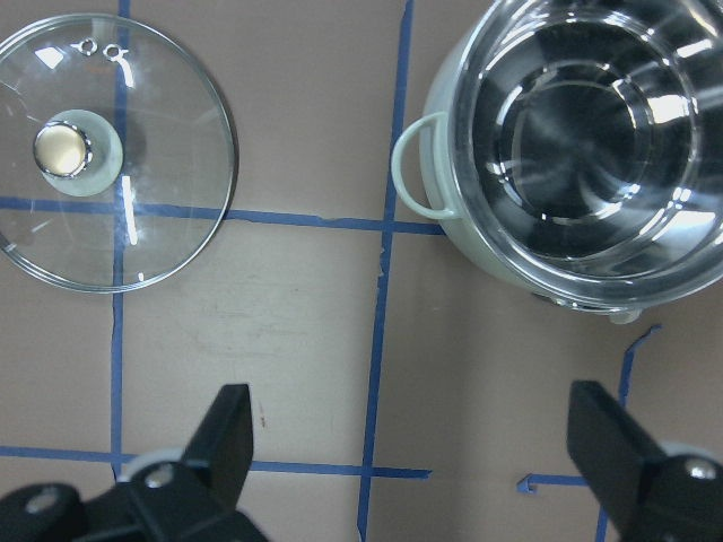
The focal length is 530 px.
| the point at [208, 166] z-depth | 46.2 cm |
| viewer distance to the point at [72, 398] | 48.8 cm |
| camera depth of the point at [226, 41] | 44.8 cm |
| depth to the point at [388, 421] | 50.1 cm |
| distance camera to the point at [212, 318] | 48.2 cm |
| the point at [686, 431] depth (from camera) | 51.2 cm |
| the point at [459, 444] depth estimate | 50.6 cm |
